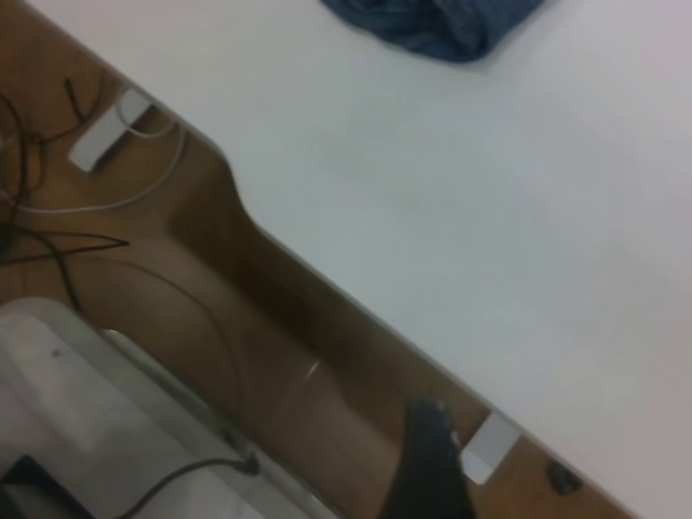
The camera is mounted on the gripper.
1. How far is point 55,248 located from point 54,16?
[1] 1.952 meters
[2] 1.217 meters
[2]
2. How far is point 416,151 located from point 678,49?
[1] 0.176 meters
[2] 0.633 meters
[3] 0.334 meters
[1]
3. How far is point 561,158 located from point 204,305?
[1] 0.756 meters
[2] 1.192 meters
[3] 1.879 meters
[2]
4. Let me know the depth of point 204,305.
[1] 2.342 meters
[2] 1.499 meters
[2]
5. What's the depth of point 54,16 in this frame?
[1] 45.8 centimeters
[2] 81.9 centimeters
[1]
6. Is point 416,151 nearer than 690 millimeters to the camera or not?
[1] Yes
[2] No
[1]
